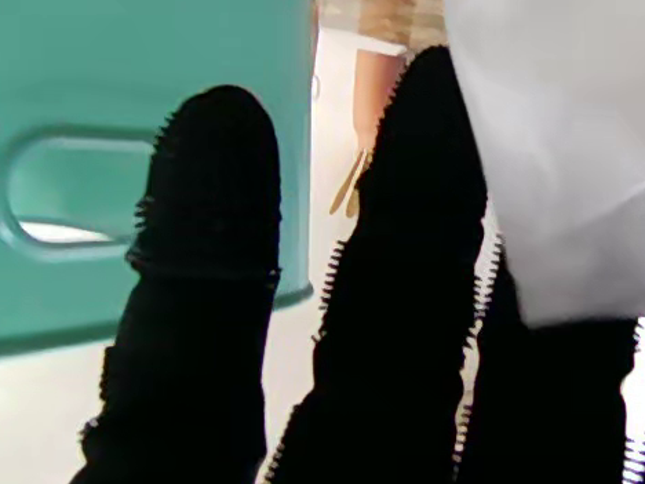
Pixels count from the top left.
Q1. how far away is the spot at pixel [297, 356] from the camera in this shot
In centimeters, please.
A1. It's about 72.7 centimeters away.

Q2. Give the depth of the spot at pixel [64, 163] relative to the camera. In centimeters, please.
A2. It's about 20.2 centimeters away.

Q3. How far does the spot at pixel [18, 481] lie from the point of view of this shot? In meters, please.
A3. About 0.611 meters.

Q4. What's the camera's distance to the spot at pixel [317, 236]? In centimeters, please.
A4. Roughly 74.0 centimeters.

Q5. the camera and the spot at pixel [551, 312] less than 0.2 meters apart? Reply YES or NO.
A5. YES

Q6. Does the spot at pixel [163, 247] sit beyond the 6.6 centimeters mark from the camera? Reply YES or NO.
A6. YES

